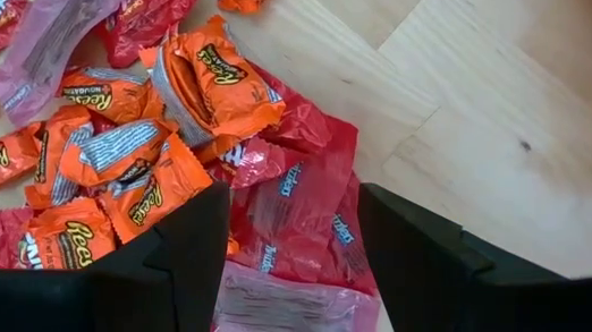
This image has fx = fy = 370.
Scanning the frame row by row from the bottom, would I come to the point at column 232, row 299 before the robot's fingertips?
yes

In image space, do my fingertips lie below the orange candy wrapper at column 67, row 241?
no

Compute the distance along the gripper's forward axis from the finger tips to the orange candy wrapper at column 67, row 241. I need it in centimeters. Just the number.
9.1

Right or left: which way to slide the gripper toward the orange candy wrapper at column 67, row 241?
left

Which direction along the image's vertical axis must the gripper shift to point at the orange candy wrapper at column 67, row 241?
down

